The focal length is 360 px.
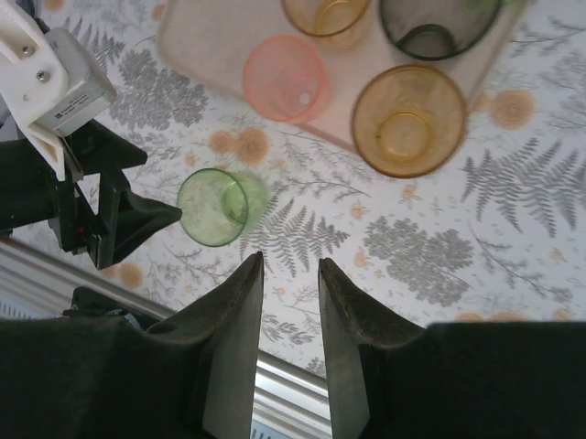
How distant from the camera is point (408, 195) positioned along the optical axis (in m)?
0.408

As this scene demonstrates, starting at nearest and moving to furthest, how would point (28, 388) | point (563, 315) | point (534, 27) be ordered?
1. point (28, 388)
2. point (534, 27)
3. point (563, 315)

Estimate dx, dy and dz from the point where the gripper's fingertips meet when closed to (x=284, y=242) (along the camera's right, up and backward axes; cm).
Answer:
(-1.2, -1.2, -30.6)

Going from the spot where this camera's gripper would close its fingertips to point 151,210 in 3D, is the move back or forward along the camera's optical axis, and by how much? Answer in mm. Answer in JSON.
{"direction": "forward", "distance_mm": 138}

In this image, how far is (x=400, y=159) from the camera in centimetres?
39.7

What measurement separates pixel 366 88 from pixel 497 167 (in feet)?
0.654

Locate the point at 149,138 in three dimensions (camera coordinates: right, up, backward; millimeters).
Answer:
(-198, 109, -490)

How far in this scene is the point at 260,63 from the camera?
34.2 cm

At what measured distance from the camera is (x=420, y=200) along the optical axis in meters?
0.405

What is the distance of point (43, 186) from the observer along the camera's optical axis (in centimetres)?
23.7

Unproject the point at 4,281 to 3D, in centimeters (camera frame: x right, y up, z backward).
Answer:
(-48.6, -10.6, -59.6)

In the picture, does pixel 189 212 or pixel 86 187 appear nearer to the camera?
pixel 189 212

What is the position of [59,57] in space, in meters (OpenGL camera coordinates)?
(-0.123, 0.084, -0.186)

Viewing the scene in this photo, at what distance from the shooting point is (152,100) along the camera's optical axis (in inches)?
18.96

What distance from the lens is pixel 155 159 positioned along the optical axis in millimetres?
492

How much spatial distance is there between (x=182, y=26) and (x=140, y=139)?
157 mm

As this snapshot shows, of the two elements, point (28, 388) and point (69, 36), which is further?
point (69, 36)

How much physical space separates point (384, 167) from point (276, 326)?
282mm

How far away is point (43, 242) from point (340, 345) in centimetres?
63.6

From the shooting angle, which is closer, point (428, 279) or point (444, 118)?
point (444, 118)

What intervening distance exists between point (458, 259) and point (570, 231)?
0.368 feet

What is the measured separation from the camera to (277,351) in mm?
478

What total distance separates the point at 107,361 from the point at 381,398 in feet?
0.136

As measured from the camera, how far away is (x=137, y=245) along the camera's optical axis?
30.6 centimetres

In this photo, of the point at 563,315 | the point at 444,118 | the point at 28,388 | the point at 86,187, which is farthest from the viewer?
the point at 86,187

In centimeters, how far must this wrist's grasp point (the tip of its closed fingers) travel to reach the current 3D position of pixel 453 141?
18.0

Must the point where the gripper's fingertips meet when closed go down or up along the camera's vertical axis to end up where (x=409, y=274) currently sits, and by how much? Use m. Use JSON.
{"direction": "down", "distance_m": 0.047}
